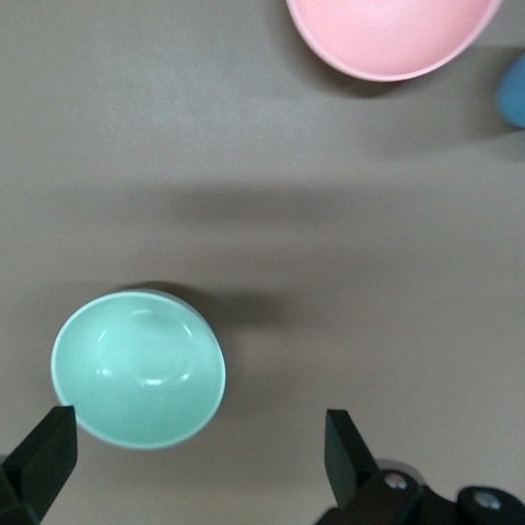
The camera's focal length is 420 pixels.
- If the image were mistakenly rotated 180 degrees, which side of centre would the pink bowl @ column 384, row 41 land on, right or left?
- Left.
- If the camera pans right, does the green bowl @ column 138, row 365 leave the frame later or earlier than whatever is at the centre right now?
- Earlier.
